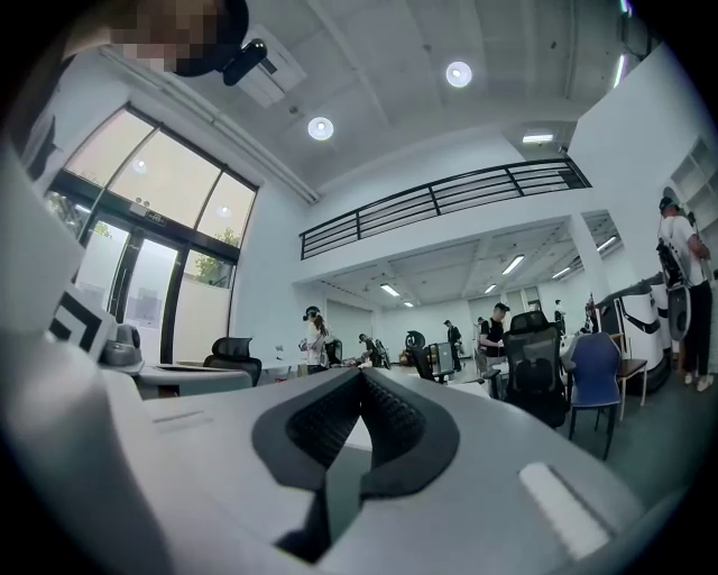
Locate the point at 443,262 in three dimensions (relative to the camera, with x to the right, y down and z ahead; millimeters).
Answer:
(1781, -480, 3402)

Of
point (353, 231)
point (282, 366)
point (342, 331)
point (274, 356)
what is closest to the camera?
point (282, 366)

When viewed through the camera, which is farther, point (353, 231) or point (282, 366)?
point (353, 231)

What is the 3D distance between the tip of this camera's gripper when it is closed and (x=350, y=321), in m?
5.501

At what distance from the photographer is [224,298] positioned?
248.6cm

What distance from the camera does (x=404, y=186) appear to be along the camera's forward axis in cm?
301.5

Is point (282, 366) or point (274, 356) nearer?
point (282, 366)

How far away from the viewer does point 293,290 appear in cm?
349.8

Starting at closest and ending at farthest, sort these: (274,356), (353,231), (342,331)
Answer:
(274,356)
(353,231)
(342,331)

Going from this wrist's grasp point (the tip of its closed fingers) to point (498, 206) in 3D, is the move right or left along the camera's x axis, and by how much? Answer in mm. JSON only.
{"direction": "right", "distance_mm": 2014}

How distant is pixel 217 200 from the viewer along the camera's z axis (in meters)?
2.457

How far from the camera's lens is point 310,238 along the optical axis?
382.0cm

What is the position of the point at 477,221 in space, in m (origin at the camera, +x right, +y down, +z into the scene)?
(1.662, -0.896, 2.050)

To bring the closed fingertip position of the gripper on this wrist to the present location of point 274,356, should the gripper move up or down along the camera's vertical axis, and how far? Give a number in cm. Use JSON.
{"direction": "down", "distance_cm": 125.6}

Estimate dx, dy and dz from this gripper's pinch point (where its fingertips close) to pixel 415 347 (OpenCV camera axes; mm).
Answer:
(461, 471, 1209)

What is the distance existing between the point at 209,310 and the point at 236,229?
1.618m

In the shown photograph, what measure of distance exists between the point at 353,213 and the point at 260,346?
10.190 ft

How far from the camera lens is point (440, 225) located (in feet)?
7.541

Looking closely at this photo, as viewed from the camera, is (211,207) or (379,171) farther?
(379,171)

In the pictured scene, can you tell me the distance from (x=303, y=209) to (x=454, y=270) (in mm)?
4225

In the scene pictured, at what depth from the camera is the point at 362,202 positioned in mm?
3419

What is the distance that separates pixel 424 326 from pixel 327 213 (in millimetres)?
4772

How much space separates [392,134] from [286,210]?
10.002 ft

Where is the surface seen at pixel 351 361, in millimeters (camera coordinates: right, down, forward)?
(-276, 2294, 4791)

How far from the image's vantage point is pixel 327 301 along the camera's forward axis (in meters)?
4.666

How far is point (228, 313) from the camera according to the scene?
2.472 metres

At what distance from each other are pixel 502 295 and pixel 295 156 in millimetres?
7440
